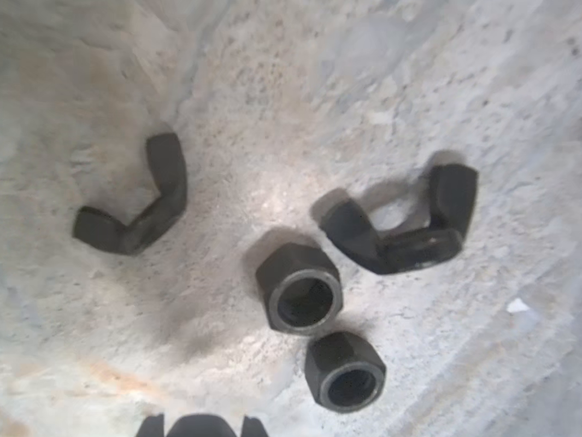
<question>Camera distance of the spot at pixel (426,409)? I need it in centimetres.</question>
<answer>about 14.1 centimetres</answer>
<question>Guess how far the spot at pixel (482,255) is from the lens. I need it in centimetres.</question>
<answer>about 11.7 centimetres</answer>
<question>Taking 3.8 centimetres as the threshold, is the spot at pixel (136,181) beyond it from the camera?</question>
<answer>yes</answer>
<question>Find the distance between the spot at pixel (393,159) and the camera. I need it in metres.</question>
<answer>about 0.097 metres</answer>
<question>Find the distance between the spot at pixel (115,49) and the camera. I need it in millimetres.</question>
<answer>about 68 millimetres</answer>
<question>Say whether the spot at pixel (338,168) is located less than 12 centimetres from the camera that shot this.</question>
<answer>yes</answer>
